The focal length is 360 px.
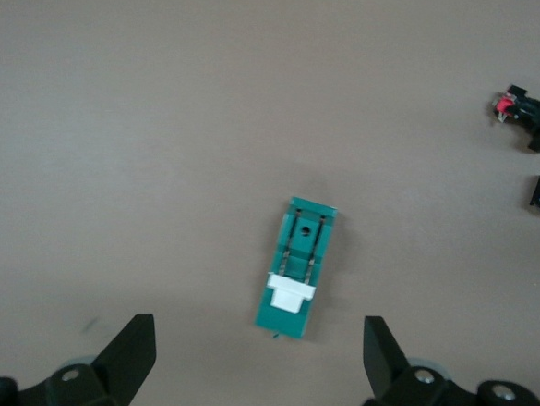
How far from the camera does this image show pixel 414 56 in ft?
1.184

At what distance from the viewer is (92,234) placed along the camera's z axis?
1.203 feet

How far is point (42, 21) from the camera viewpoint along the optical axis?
16.03 inches

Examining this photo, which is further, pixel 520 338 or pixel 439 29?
pixel 439 29

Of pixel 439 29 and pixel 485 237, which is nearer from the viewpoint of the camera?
pixel 485 237

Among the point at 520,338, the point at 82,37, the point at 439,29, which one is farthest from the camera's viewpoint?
the point at 82,37

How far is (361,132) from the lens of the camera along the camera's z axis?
13.99 inches

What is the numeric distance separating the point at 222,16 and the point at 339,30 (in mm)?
128

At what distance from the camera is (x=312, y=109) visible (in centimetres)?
36.4

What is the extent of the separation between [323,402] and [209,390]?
0.106m

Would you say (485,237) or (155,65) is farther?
(155,65)

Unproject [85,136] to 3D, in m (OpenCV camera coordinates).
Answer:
(-0.195, -0.070, 0.382)

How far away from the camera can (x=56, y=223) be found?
37.2 cm

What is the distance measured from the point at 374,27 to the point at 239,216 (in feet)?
0.797

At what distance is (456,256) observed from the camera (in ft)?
1.084

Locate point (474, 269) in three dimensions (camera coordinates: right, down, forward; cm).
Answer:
(19.2, 6.2, 32.7)

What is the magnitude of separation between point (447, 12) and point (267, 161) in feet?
0.805

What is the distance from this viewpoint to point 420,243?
0.335m

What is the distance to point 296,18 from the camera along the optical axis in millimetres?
379

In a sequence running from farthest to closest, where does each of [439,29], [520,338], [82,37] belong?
1. [82,37]
2. [439,29]
3. [520,338]

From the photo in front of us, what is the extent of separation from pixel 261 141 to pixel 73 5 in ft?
0.887

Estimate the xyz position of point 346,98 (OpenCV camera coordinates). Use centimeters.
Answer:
(7.8, -10.7, 36.2)

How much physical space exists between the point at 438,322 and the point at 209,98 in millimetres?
314
